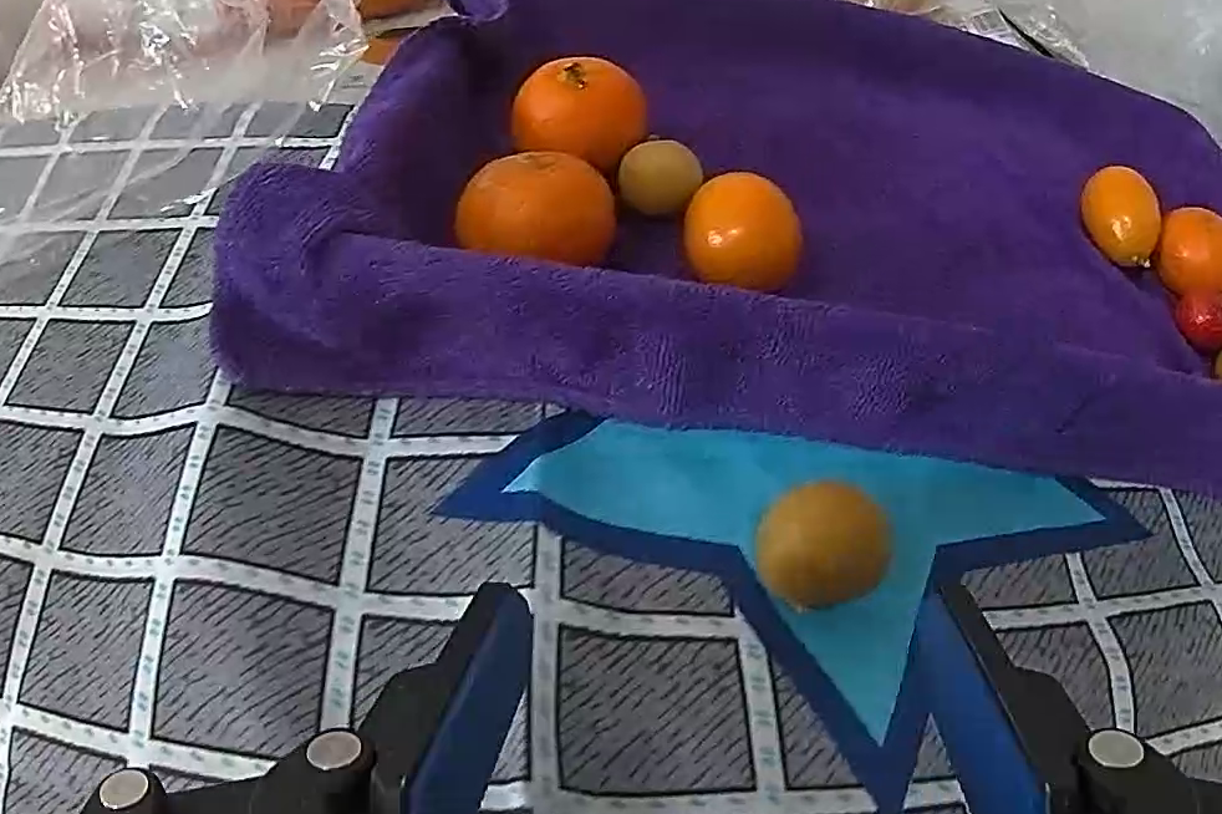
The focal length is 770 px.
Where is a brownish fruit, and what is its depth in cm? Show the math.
Pixel: (823, 535)
Edges: (757, 567), (887, 520)
Apparent span = sqrt((887 - 757)**2 + (567 - 520)**2) = 138 px
True span ~ 2.7 cm
Distance from the camera = focal length * true span / apparent span = 770 * 2.7 / 138 = 15.1 cm
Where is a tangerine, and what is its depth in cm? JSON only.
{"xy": [539, 203], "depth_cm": 17.7}
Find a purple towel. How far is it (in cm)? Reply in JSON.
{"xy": [850, 120], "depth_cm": 28.6}
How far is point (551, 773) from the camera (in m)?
0.123
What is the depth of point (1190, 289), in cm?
24.3
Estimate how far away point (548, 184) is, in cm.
17.9
